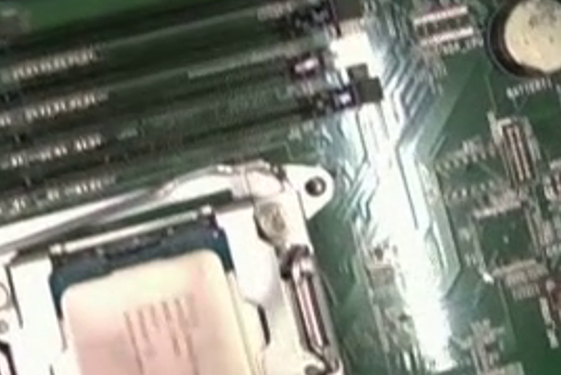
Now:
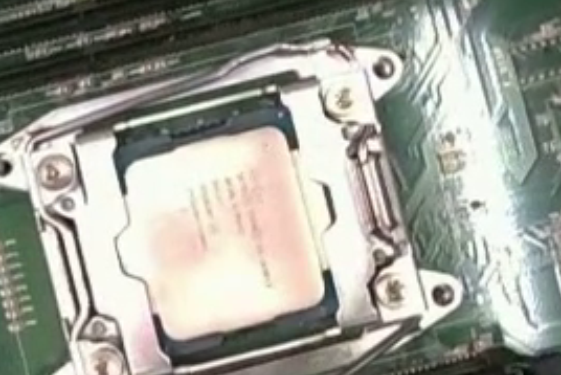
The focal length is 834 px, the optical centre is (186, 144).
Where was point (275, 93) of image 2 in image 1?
[210, 214]
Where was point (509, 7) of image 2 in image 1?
[434, 125]
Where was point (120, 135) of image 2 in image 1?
[56, 257]
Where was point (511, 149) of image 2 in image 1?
[436, 262]
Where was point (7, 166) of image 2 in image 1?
out of view
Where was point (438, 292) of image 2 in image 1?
out of view
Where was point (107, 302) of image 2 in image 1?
out of view
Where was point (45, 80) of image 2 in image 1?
out of view
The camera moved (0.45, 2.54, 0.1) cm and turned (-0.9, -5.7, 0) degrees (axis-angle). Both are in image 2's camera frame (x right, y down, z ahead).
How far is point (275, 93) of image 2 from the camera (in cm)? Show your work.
In image 1: (210, 214)
Lens distortion: small
Corrected for the turn = (210, 214) rotated by (0.9, 5.7, 0) degrees = (293, 201)
Shift in y = 201 - 93 = 108 px
Pixels from centre = 201 - 144 = 57 px
Depth = (focal length × move down - pixels from centre × move ahead) / shift = (834 × 2.54 - 57 × 0.1) / 108 = (2118.36 - 5.7) / 108 = 2112.66 / 108 = 19.6 cm
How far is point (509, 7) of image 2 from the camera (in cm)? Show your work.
In image 1: (434, 125)
Lens distortion: small
Corrected for the turn = (434, 125) rotated by (0.9, 5.7, 0) degrees = (528, 111)
Shift in y = 111 - 7 = 104 px
Pixels from centre = 111 - 144 = -33 px
Depth = (focal length × move down - pixels from centre × move ahead) / shift = (834 × 2.54 - (-33) × 0.1) / 104 = (2118.36 - (-3.3)) / 104 = 2121.66 / 104 = 20.4 cm
